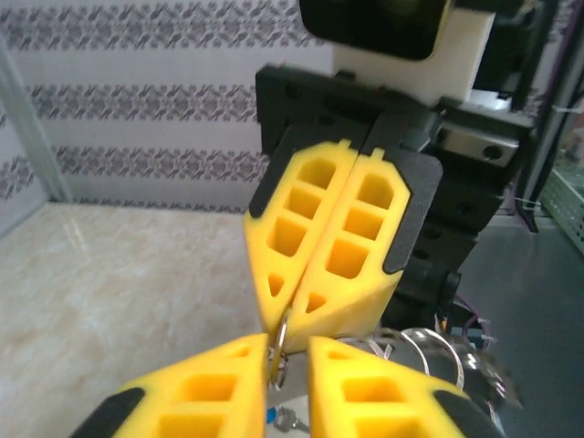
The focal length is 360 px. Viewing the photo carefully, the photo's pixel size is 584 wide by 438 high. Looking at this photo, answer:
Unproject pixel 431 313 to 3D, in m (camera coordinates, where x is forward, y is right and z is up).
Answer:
(0.438, 0.178, -0.112)

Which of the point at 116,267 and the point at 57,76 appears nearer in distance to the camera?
the point at 116,267

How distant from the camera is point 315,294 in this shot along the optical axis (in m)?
0.10

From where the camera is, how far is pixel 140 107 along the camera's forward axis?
717 millimetres

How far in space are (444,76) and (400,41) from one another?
0.089 feet

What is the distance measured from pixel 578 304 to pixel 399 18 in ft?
1.94

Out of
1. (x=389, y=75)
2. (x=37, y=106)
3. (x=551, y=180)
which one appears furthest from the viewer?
(x=37, y=106)

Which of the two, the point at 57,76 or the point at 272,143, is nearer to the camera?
the point at 272,143

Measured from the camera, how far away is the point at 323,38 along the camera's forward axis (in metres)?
0.11

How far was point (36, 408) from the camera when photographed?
41.2 cm

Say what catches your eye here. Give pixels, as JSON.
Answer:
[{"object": "blue cap", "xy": [272, 416]}]

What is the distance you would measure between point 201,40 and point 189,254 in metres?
0.38

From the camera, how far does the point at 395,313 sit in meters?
0.45

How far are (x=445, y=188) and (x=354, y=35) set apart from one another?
6.6 cm

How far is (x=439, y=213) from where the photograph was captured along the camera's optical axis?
14.5cm

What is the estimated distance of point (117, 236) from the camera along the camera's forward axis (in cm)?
68.9

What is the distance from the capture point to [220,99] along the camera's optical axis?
68.2 centimetres

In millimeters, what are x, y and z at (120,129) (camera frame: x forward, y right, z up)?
(753, -348, 196)
